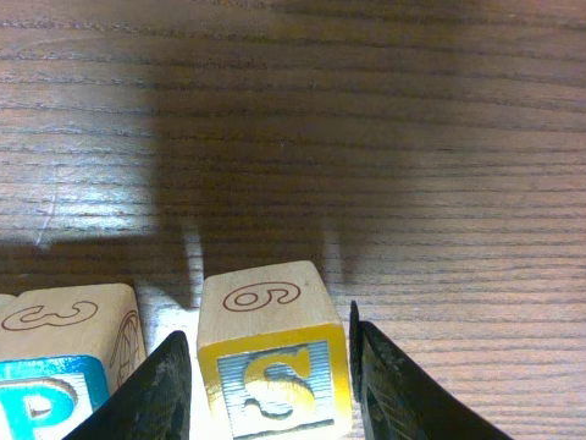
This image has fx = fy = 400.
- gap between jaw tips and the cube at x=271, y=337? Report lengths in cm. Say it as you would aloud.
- two centimetres
